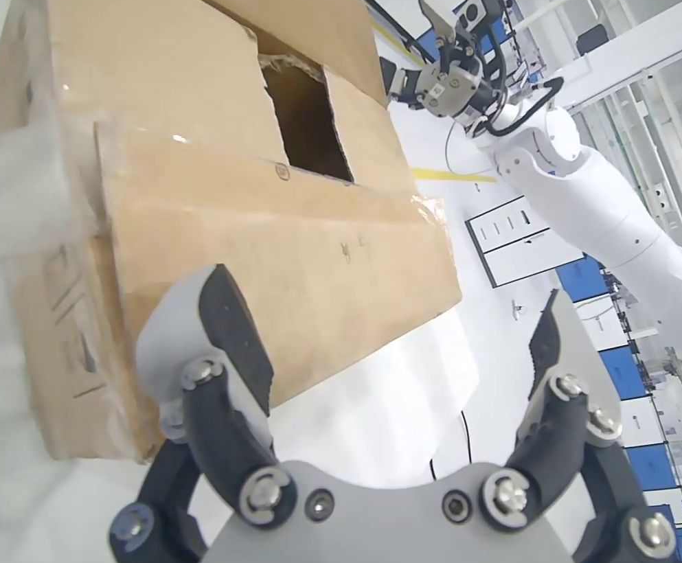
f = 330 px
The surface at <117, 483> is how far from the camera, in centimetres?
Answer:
22.8 cm
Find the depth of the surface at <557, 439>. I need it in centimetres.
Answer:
6.6 cm
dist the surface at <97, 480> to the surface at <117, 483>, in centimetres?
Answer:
1.2 cm
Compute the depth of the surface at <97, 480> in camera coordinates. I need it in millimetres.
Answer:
221 mm
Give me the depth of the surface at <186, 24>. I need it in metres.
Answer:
0.176 m
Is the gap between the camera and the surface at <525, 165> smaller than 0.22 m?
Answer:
No
